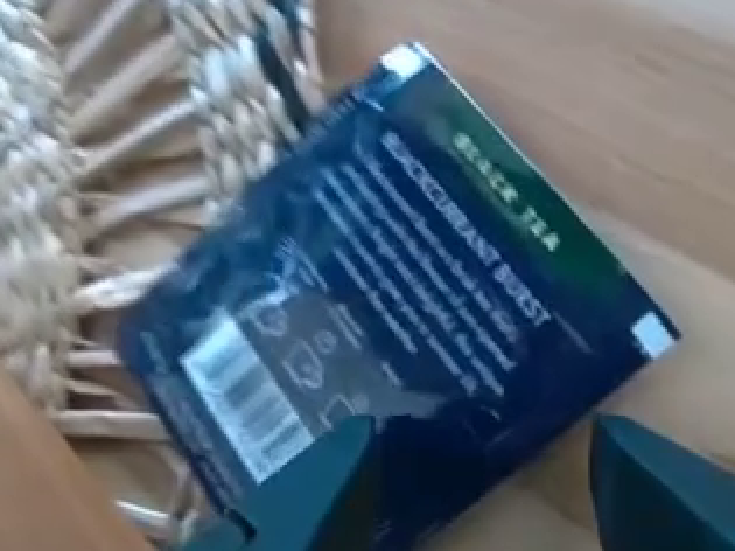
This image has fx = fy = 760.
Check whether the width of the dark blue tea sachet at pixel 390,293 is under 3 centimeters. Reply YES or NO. NO.
